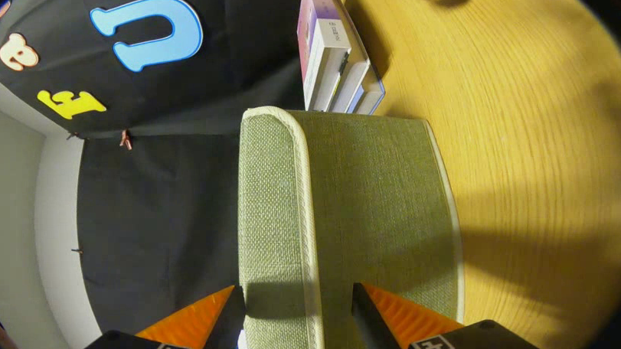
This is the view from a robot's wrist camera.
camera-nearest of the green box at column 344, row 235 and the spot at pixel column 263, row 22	the green box at column 344, row 235
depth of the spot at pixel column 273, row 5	48 centimetres
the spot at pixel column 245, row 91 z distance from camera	91 centimetres
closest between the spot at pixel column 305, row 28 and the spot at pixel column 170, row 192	the spot at pixel column 305, row 28
